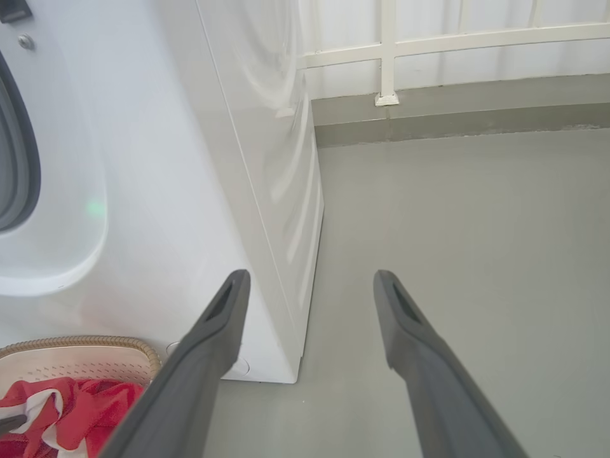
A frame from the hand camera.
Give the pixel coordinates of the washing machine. [161, 190]
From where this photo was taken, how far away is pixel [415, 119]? 79.8 centimeters
